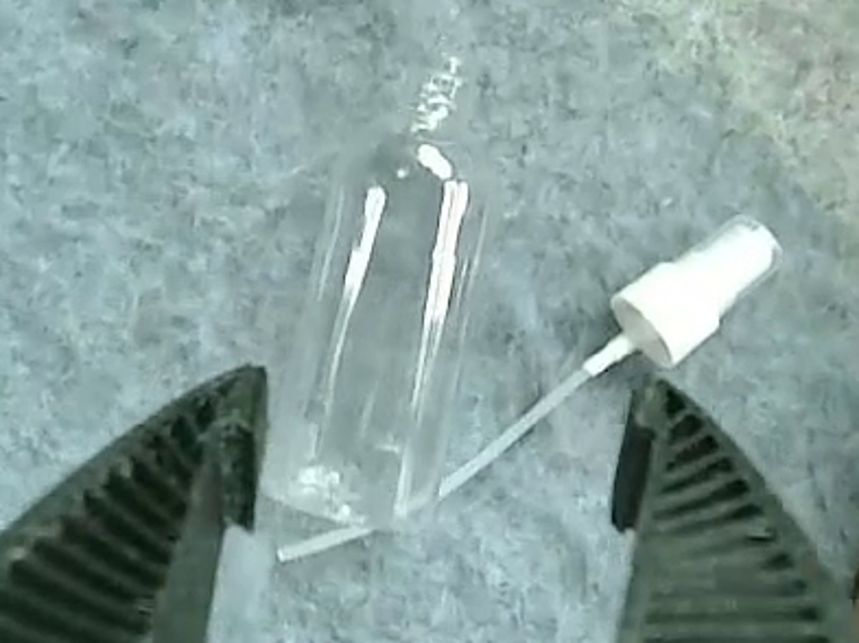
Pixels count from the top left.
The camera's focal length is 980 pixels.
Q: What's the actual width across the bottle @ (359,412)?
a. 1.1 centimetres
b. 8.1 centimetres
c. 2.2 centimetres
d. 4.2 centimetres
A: d. 4.2 centimetres
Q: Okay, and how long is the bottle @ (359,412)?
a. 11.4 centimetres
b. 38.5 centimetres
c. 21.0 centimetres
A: a. 11.4 centimetres
